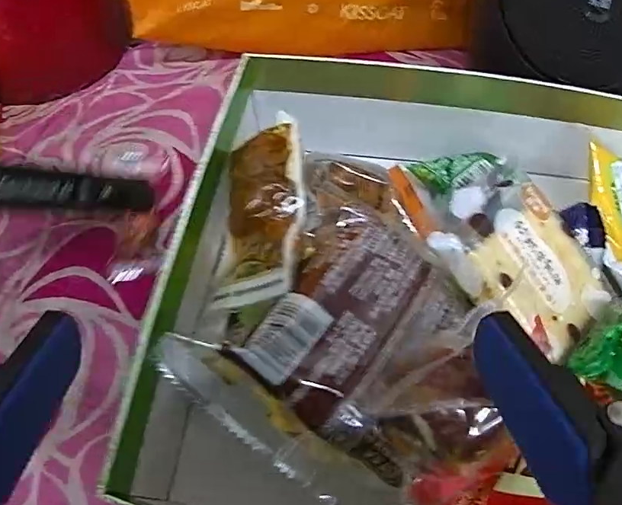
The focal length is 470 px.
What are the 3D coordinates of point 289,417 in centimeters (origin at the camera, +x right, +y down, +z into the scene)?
(-0.6, 5.1, 13.8)

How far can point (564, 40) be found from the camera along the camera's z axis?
0.215m

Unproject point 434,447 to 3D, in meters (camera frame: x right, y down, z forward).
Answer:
(0.039, 0.063, 0.137)

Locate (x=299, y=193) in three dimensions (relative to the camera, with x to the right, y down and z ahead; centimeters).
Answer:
(-0.5, -2.4, 18.9)

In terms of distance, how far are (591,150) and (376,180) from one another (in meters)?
0.108

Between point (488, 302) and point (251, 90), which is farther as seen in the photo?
point (251, 90)

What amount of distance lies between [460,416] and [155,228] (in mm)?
185

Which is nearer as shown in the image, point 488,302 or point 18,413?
point 18,413

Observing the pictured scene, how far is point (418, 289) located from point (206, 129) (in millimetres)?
188

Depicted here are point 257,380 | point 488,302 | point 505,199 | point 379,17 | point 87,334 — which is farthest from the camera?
point 379,17

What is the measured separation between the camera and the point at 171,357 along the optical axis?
0.148 metres

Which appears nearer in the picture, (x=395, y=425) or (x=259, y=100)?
(x=395, y=425)

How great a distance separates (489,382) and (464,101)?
0.170 meters

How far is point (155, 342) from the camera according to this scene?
5.87 inches

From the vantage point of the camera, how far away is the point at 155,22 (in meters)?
0.280

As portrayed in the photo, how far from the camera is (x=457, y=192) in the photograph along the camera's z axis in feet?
0.604

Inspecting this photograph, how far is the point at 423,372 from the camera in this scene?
5.78 inches

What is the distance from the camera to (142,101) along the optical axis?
30.4cm

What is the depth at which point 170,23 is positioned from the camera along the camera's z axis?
0.927 feet

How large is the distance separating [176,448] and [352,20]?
0.293 metres

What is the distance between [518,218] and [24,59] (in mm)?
356

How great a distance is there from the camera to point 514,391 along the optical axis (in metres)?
0.092

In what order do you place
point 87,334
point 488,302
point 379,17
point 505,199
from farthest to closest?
point 379,17
point 87,334
point 505,199
point 488,302
